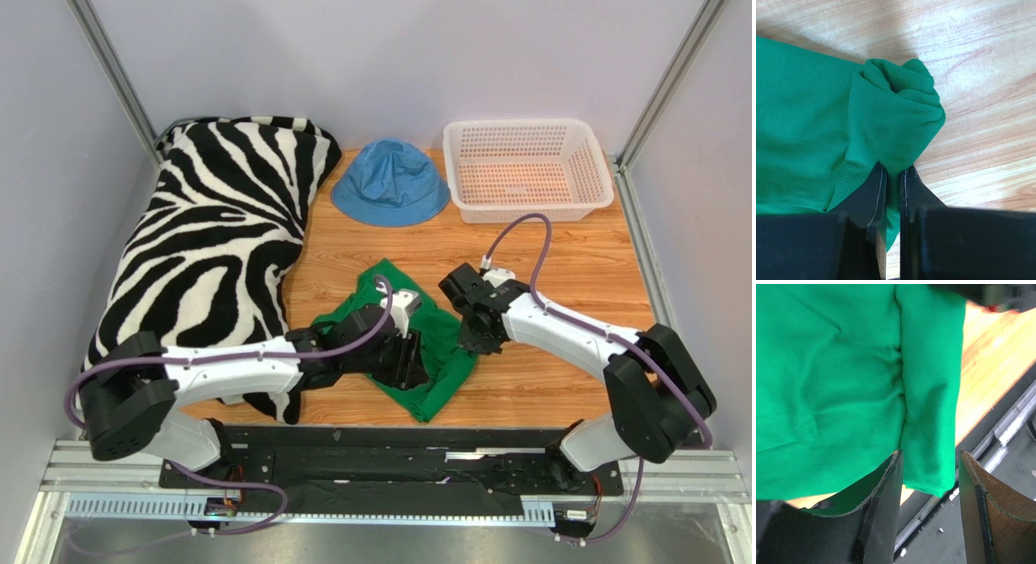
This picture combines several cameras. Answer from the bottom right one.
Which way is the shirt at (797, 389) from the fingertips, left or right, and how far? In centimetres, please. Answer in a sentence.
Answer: Measured sideways from the fingers, the position of the shirt at (797, 389) is 8.9 centimetres to the left.
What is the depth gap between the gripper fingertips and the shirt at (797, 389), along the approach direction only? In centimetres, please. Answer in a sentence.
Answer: The forward distance from the fingertips along the tool axis to the shirt at (797, 389) is 4.4 centimetres.
